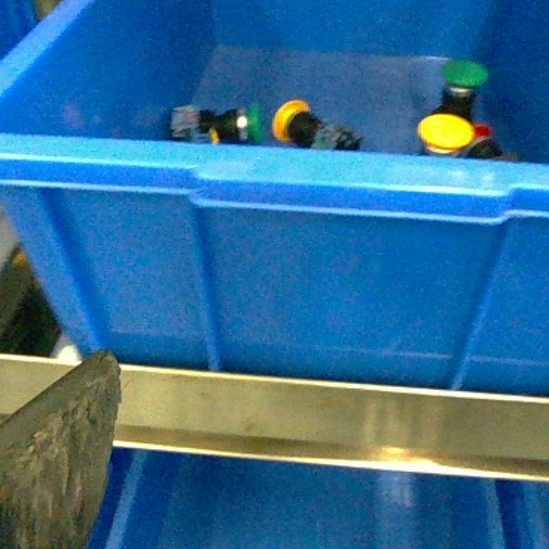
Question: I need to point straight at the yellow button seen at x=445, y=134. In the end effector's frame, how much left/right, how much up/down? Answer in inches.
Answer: right by 4 in, down by 4 in

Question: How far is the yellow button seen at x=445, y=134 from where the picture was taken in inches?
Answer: 19 in

